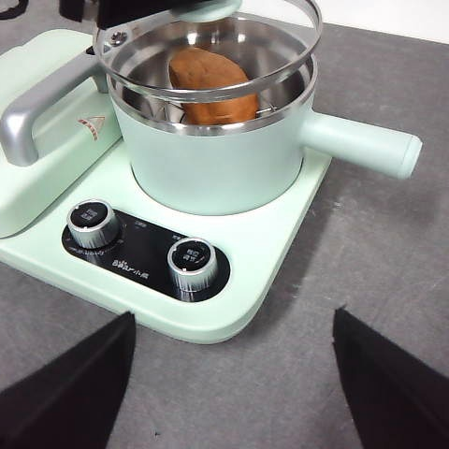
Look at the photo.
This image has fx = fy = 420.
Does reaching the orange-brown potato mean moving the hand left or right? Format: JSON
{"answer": "left"}
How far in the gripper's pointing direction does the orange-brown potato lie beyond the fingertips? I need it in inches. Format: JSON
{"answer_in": 9.6}
